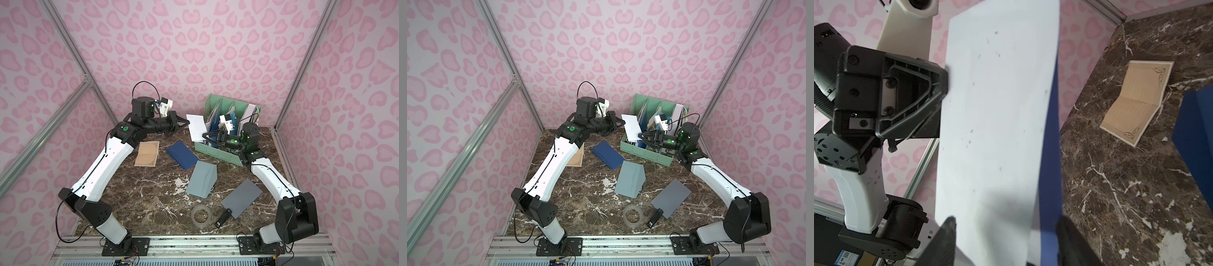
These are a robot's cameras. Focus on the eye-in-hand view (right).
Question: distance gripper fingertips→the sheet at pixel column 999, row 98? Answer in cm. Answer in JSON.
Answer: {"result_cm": 5.6}

